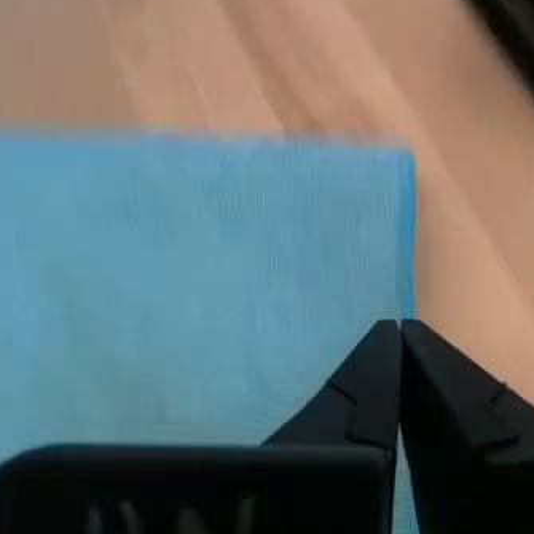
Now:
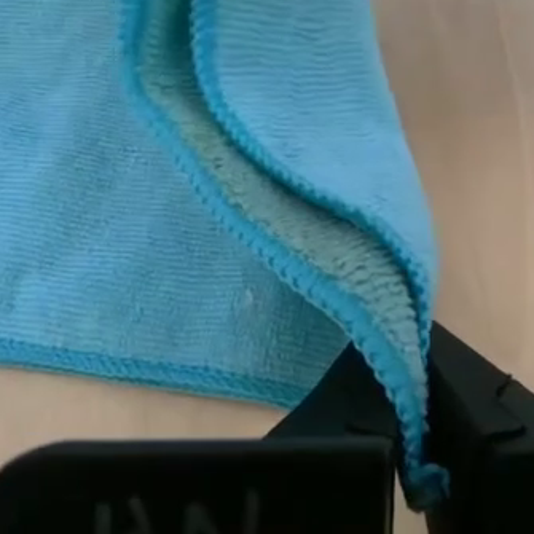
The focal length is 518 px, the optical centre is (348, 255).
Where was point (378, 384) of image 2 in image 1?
on the gripper
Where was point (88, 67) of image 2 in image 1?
out of view
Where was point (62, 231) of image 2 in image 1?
out of view
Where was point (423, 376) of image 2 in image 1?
on the gripper
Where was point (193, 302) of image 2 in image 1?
out of view
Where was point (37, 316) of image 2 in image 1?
out of view
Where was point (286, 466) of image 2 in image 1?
on the gripper
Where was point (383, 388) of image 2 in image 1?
on the gripper
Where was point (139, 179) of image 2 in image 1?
out of view
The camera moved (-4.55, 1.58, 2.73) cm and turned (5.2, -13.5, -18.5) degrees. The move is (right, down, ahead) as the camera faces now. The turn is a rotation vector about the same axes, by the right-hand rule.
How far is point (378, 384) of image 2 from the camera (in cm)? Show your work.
In image 1: it moves with the camera, so can't triangulate
Depth ≈ 7.3 cm
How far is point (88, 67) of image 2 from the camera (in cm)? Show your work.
In image 1: out of view, so can't triangulate
Depth ≈ 17.7 cm
